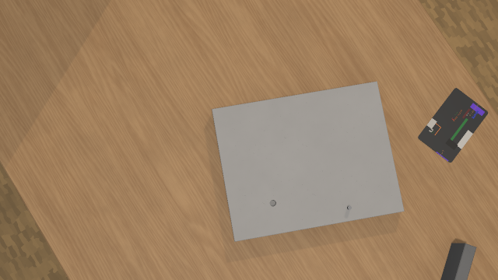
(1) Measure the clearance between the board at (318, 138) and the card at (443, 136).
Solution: 0.04 m.
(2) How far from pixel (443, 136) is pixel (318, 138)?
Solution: 0.17 m.
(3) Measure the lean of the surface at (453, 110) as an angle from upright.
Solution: 90 degrees.
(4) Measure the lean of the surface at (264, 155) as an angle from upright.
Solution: 90 degrees.
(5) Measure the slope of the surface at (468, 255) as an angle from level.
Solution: 0 degrees.
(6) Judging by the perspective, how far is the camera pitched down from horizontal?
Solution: 81 degrees.
